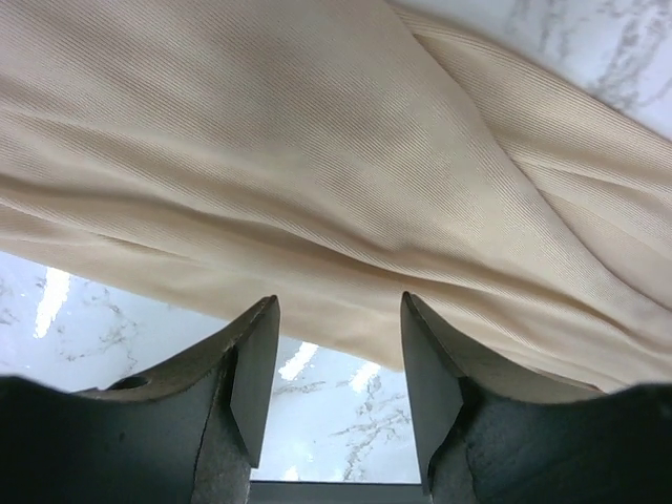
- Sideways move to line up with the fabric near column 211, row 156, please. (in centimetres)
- Left by 5.0 centimetres.
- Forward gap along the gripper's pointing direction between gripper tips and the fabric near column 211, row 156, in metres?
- About 0.052 metres.
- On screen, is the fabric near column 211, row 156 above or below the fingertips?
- Above.
